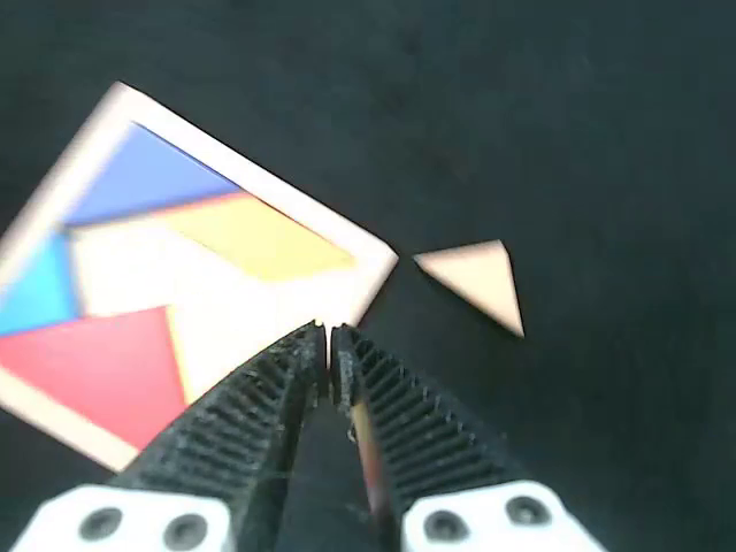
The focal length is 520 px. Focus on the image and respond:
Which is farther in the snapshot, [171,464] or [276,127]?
[276,127]

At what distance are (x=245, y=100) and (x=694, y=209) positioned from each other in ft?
0.624

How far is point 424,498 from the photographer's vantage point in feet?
0.267

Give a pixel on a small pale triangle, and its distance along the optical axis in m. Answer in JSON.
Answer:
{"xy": [477, 280], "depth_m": 0.206}

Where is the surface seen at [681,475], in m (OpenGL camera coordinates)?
(0.130, -0.084, -0.212)

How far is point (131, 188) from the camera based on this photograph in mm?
194

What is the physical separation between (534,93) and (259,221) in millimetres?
124

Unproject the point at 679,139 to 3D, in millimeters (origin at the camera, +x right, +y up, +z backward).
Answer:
(134, 54, -221)

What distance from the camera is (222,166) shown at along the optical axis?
0.198 meters

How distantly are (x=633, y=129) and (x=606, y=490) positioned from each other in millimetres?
148

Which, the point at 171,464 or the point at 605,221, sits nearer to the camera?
the point at 171,464

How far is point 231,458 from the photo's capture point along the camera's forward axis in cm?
8.8

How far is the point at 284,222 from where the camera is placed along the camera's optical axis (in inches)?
7.82

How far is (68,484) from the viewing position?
0.192 meters

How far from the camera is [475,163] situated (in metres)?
0.213

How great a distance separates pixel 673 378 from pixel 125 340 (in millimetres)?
216

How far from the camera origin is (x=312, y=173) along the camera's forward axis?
0.678ft

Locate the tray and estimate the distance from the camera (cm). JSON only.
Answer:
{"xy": [247, 173], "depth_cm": 19.9}
